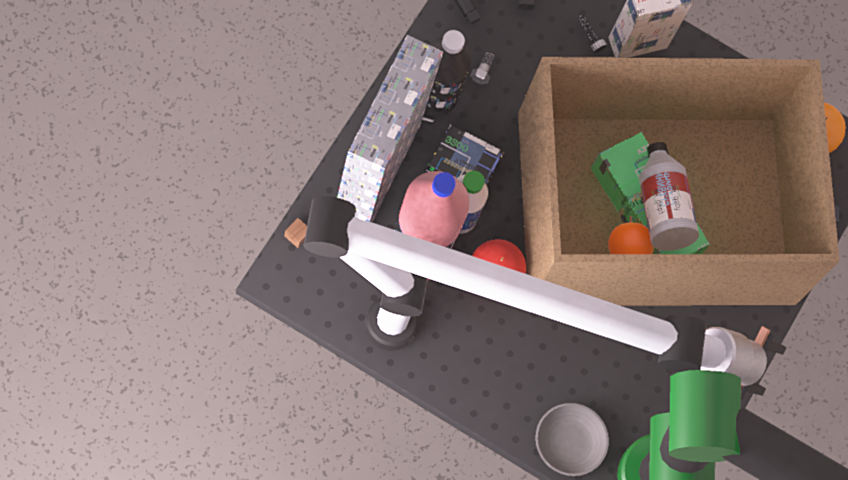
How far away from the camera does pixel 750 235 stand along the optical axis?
3.233 meters

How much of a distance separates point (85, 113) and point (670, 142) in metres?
1.191

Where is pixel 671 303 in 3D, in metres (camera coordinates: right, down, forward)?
(0.362, 0.093, 3.179)

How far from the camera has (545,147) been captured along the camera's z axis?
3.022m

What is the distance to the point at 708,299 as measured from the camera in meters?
3.166

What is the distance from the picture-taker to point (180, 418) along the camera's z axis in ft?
12.408

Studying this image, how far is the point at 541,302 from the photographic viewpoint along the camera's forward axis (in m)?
2.797

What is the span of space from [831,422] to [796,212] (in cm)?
85.2

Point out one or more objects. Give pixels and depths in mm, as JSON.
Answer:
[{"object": "block", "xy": [296, 232], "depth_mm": 3129}, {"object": "box", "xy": [465, 155], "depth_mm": 3193}]

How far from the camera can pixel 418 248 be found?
2.759 metres

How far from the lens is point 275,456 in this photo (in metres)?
3.781

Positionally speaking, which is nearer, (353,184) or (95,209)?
(353,184)

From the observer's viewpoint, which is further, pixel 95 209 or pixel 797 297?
pixel 95 209

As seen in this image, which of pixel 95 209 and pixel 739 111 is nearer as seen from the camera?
pixel 739 111

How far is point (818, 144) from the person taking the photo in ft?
10.055

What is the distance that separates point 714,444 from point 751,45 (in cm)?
158.8

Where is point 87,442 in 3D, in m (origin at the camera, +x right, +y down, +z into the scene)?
(-0.581, 0.350, 3.751)

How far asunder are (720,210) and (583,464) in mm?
447
